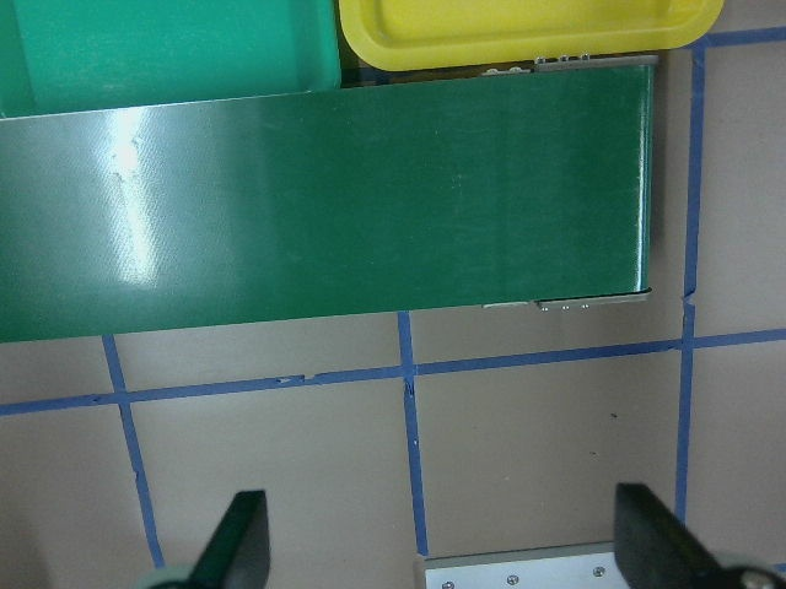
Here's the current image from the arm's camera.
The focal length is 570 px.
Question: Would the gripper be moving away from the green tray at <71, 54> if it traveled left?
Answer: No.

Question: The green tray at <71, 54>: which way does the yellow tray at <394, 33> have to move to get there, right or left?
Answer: Left.

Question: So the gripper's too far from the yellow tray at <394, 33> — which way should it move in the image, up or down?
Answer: Up.

